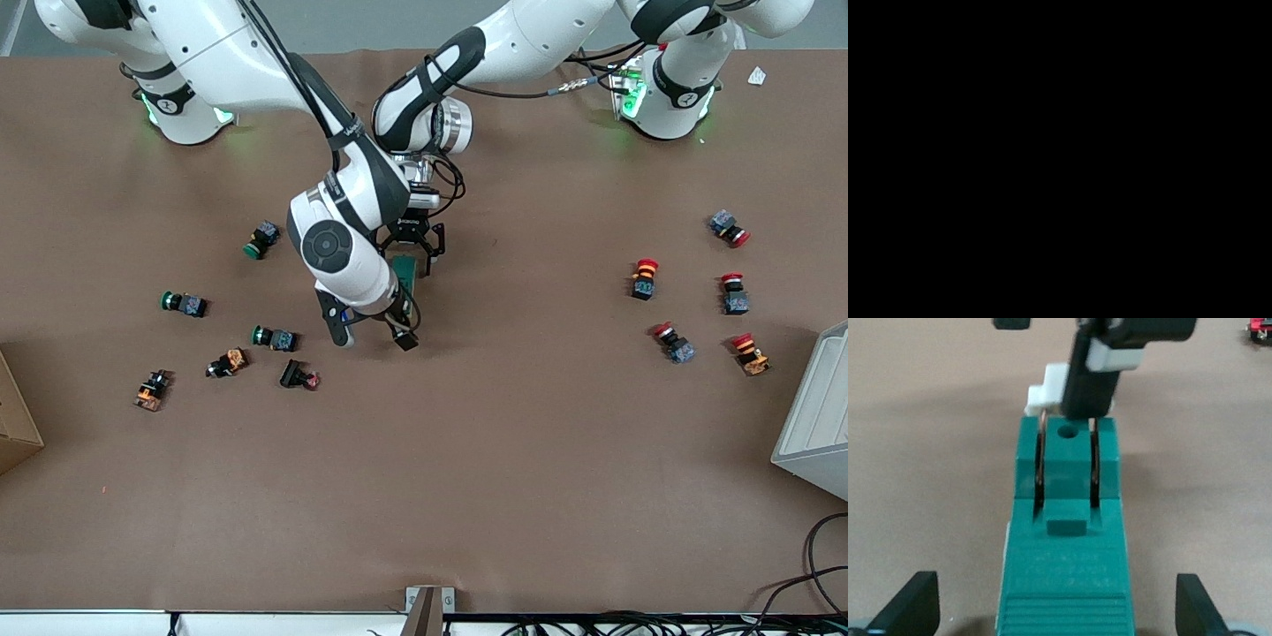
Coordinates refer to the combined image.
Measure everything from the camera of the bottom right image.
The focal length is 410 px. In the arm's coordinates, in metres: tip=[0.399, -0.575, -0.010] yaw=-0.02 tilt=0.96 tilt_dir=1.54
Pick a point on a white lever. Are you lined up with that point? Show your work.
White lever: at (1048, 391)
Going straight down, the gripper lands at: (1057, 596)
Error right in the picture ≈ -0.003 m
Error up in the picture ≈ 0.069 m
Picture right, in the arm's axes = (cos(yaw), sin(yaw)) = (cos(-0.02), sin(-0.02)) = (1.000, -0.020)
Picture up, in the arm's axes = (-sin(yaw), cos(yaw)) = (0.020, 1.000)
Move = error right × picture right + error up × picture up = -0.003 × (1.000, -0.020) + 0.069 × (0.020, 1.000) = (-0.002, 0.069) m
Target = tip + move = (0.399, -0.575) + (-0.002, 0.069) = (0.397, -0.506) m
Distance to move = √((-0.002)² + 0.069²) = 0.069 m
Lined up (within 0.02 m)? 0.069 ≥ 0.02, so no
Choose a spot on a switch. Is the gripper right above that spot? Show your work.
Switch: at (1067, 576)
Going straight down, the gripper lands at: (1057, 596)
Error right in the picture ≈ 0.005 m
Error up in the picture ≈ -0.011 m (as if seen from straight overhead; perspective puts the point's pixel above the landing spot)
Picture right, in the arm's axes = (cos(yaw), sin(yaw)) = (cos(-0.02), sin(-0.02)) = (1.000, -0.020)
Picture up, in the arm's axes = (-sin(yaw), cos(yaw)) = (0.020, 1.000)
Move = error right × picture right + error up × picture up = 0.005 × (1.000, -0.020) + (-0.011) × (0.020, 1.000) = (0.005, -0.011) m
Target = tip + move = (0.399, -0.575) + (0.005, -0.011) = (0.404, -0.586) m
Distance to move = √(0.005² + (-0.011)²) = 0.012 m
Lined up (within 0.02 m)? 0.012 < 0.02, so yes
